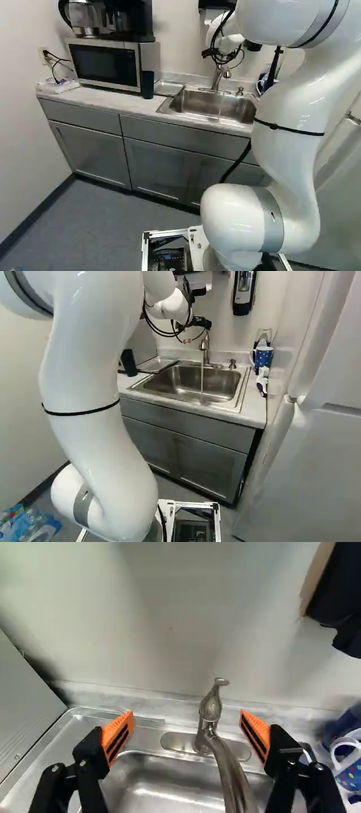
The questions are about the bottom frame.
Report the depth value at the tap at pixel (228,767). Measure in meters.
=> 0.183
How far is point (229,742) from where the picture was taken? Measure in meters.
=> 0.382
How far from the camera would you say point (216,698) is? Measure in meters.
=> 0.255
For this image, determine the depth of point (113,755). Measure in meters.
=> 0.133
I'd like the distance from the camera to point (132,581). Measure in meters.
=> 0.232
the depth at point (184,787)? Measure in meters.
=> 0.432
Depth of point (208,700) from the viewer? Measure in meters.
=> 0.262
